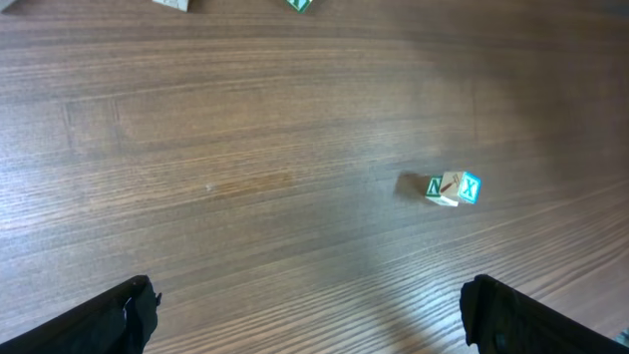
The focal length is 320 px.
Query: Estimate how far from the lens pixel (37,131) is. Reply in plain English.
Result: Looking through the camera, pixel (37,131) is about 10.3 in away.
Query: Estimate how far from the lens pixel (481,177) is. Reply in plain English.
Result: Looking through the camera, pixel (481,177) is about 18.2 in away.
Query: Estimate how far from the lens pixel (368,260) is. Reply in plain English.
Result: Looking through the camera, pixel (368,260) is about 15.1 in away.
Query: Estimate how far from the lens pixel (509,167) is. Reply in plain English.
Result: Looking through the camera, pixel (509,167) is about 19.2 in away.
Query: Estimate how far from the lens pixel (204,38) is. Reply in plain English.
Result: Looking through the camera, pixel (204,38) is about 12.4 in away.
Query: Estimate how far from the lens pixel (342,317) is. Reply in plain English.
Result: Looking through the camera, pixel (342,317) is about 14.5 in away.
